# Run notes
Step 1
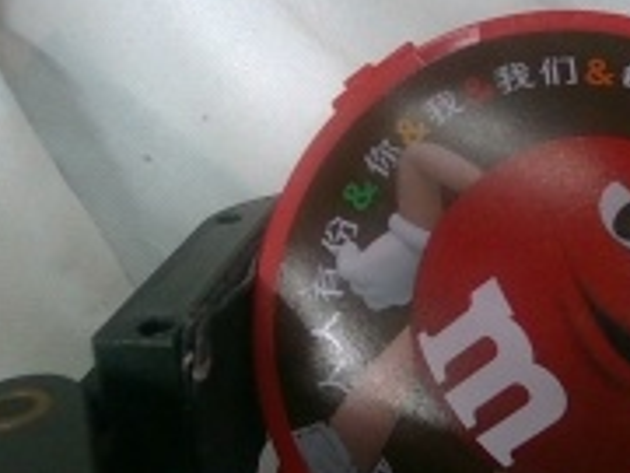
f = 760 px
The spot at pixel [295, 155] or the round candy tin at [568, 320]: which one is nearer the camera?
the round candy tin at [568, 320]
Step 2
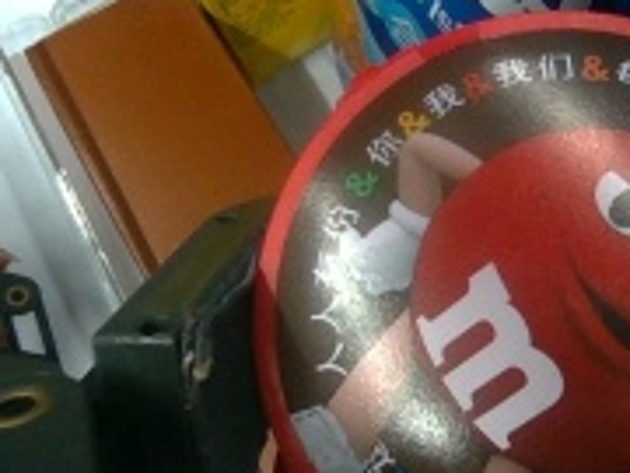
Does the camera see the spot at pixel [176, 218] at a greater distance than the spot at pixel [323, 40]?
no
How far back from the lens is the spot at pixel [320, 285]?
~83 mm
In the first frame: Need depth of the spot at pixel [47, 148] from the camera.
~163 mm
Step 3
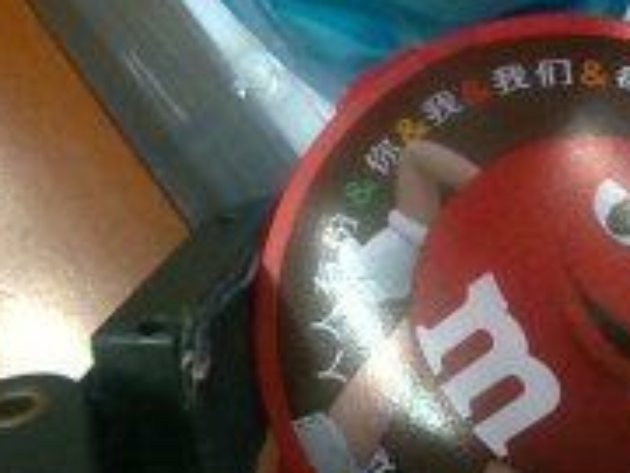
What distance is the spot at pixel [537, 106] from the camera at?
~80 mm
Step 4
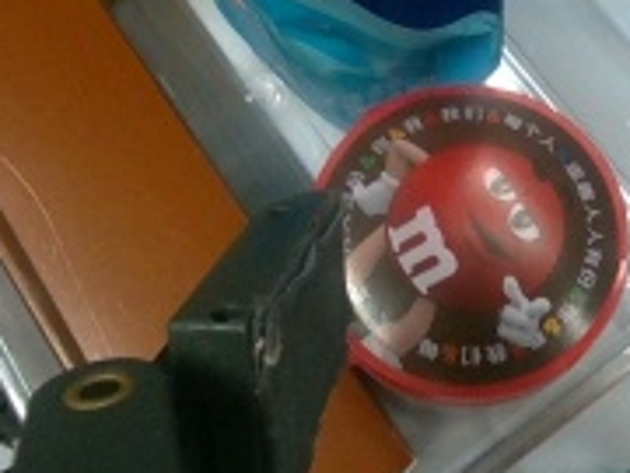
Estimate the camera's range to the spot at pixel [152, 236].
~175 mm
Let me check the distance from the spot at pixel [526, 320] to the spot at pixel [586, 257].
~18 mm
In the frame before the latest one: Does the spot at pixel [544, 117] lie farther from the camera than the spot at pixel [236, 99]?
no
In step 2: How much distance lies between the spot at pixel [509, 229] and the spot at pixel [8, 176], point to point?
~245 mm
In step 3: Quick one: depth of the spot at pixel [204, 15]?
~196 mm
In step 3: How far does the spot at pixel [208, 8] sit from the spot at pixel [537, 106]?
~134 mm
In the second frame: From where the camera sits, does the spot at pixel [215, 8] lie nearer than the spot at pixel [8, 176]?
yes
